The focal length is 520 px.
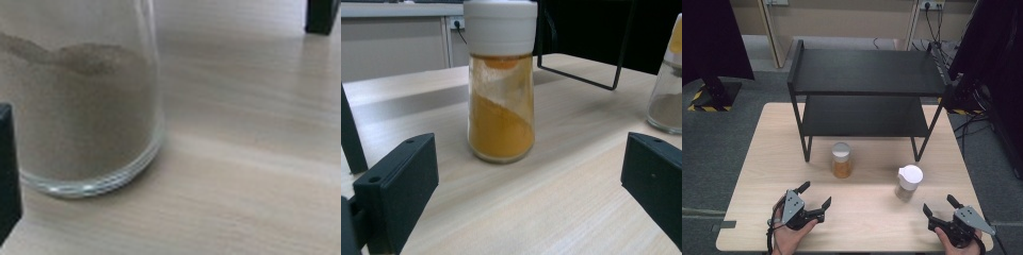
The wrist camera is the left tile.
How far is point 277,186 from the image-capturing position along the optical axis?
0.232 m

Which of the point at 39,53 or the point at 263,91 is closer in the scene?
the point at 39,53

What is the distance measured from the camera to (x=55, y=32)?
7.12 inches

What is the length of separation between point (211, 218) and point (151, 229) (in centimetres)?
2.5

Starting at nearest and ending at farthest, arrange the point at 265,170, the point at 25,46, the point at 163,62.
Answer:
the point at 25,46, the point at 265,170, the point at 163,62

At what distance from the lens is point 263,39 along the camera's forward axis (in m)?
0.340

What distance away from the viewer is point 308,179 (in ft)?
0.768

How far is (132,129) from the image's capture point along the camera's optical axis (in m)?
0.220

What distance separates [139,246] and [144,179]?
0.125ft

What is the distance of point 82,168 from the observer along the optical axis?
0.217 m

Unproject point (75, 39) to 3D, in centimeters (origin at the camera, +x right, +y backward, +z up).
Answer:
(-3.4, -18.4, 3.2)

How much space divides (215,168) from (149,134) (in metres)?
0.036

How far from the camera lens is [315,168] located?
240 millimetres

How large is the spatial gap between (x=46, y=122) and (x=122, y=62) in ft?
0.124

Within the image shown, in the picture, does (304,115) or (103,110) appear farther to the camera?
(304,115)

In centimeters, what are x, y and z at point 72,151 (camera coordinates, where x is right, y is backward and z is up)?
(-3.9, -21.2, -0.9)

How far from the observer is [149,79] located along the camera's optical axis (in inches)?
8.61

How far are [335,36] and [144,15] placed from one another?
18.2cm

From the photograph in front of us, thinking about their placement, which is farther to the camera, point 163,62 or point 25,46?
point 163,62

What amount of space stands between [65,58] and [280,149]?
117mm

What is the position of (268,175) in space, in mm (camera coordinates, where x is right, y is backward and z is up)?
(45, -237, -21)

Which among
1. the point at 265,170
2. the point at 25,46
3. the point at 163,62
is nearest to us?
the point at 25,46

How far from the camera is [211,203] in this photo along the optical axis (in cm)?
22.5
